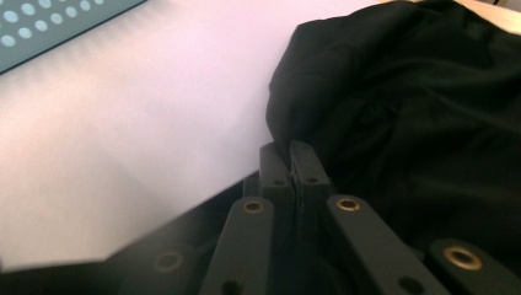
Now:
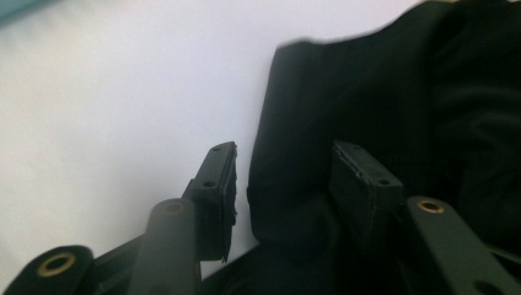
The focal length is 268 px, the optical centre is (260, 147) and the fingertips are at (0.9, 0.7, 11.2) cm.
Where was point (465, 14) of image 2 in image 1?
[424, 14]
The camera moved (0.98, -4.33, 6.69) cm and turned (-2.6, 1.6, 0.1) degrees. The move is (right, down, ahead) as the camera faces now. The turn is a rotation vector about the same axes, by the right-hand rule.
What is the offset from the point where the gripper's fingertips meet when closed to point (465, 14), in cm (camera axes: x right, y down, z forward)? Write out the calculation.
Match in image 1: (424, 14)
Lens distortion: small
Without the rotation = (424, 14) rotated by (2.6, -1.6, -0.1) degrees = (417, 1)
Disparity in x = 417 - 465 = -48 px
Pixels from centre = 417 - 260 = 157 px
Depth = (focal length × move right - pixels from centre × move ahead) / disparity = (268 × 0.98 - 157 × 6.69) / (-48) = (262.64 - 1050.33) / (-48) = -787.69 / (-48) = 16.4 cm
Right of the camera ≈ 12.7 cm
Down from the camera ≈ -8.2 cm
From the fingertips = (right, down, depth) - fingertips = (12.7, -8.2, 16.4) - (0.9, 0.7, 11.2) = (11.8, -8.9, 5.2) cm
Between the fingers? no
